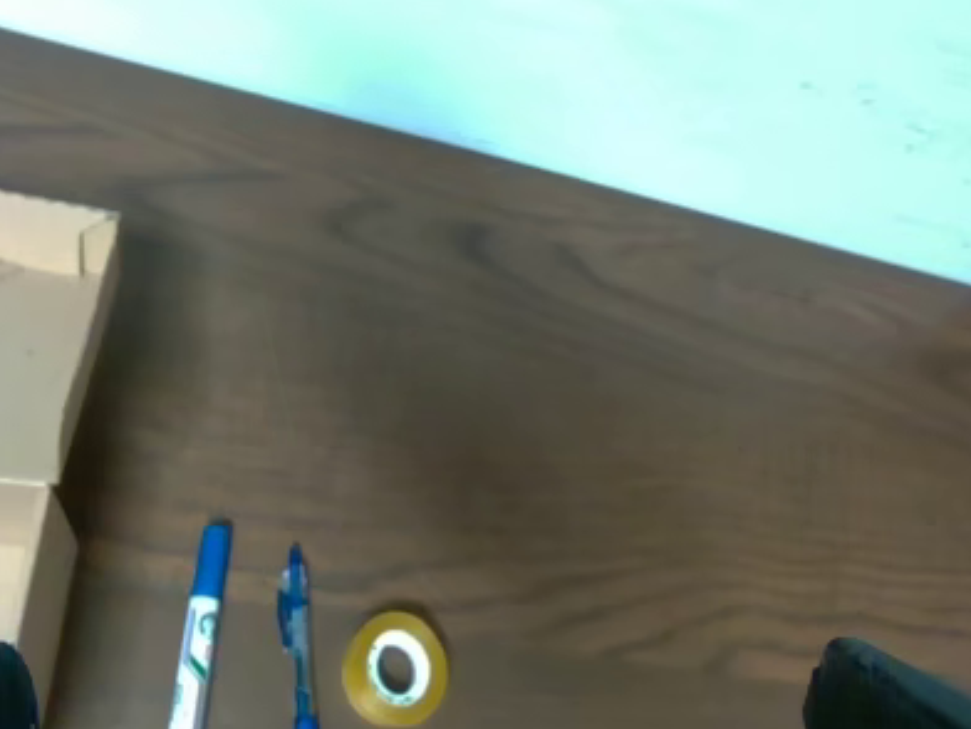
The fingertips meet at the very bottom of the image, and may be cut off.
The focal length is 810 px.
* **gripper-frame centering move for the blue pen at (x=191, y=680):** 11.2cm to the left / 21.4cm down
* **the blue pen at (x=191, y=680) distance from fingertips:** 33.6cm
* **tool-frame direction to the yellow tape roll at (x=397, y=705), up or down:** down
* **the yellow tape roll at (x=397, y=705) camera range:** 41.5cm
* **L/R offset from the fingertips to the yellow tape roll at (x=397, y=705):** 1.0cm to the left
